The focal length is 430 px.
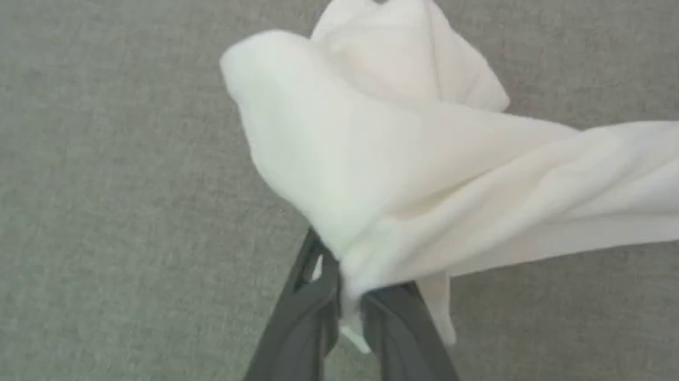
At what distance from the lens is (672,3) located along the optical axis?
170 millimetres

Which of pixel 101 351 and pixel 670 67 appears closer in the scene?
pixel 101 351

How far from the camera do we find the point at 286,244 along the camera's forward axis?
0.144m

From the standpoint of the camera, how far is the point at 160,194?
148 mm

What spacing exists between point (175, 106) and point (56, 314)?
0.252ft

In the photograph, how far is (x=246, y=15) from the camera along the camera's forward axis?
0.549ft

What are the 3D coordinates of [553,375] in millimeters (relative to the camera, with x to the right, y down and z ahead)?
(69, 60, 136)

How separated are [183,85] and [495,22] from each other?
0.407 feet

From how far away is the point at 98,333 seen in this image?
0.452 ft

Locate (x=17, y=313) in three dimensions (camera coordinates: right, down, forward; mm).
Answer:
(-100, 39, 139)

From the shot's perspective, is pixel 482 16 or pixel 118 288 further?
pixel 482 16

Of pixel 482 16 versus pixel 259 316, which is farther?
pixel 482 16

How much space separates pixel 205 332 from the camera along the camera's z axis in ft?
0.451

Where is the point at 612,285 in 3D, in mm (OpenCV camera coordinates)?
(93, 33, 142)

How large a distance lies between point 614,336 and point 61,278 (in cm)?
18.1

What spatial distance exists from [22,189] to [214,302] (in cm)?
7.6

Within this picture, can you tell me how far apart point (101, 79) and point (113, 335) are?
0.296ft

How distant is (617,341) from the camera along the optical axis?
5.42 inches

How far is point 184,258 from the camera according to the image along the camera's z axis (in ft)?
0.469

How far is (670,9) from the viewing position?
169 mm

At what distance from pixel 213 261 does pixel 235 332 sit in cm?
2.4
